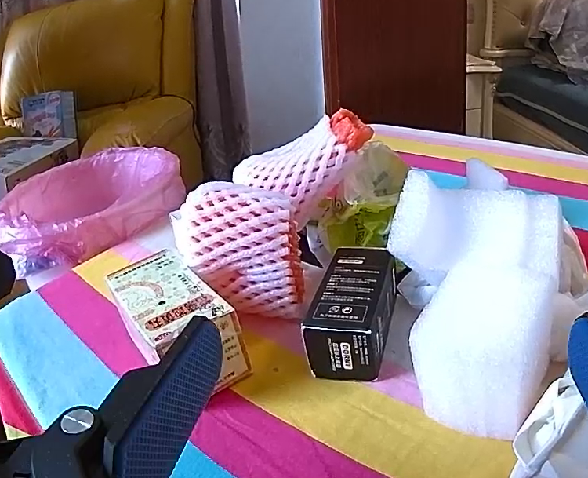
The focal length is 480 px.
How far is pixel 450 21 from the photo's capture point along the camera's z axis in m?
0.81

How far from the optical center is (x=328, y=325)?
259 millimetres

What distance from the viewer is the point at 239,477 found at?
223 millimetres

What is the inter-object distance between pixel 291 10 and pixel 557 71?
1060 millimetres

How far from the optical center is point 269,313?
326mm

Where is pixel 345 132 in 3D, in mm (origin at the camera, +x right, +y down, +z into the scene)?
(34, -72, 322)

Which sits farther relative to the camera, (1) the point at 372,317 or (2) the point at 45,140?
(2) the point at 45,140

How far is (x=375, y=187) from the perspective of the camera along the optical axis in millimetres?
364

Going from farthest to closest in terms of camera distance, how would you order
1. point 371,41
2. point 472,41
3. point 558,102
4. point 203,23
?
point 472,41, point 203,23, point 558,102, point 371,41

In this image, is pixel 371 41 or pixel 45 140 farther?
pixel 45 140

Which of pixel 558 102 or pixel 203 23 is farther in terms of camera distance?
pixel 203 23

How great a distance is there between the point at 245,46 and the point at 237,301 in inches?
59.30

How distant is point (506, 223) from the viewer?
25.0cm

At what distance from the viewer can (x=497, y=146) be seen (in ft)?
1.88

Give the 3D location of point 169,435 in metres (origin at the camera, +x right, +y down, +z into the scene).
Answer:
(-0.027, 0.041, 0.093)

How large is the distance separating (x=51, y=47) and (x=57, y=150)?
0.51 meters

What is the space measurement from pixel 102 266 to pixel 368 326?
0.933 feet

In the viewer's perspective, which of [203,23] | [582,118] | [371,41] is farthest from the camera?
[203,23]

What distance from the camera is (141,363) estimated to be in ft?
1.01

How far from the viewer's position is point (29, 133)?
140.2 centimetres

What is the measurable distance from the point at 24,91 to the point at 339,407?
1750 millimetres

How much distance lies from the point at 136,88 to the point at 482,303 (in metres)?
1.58

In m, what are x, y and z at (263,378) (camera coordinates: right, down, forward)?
(-0.020, 0.084, 0.285)
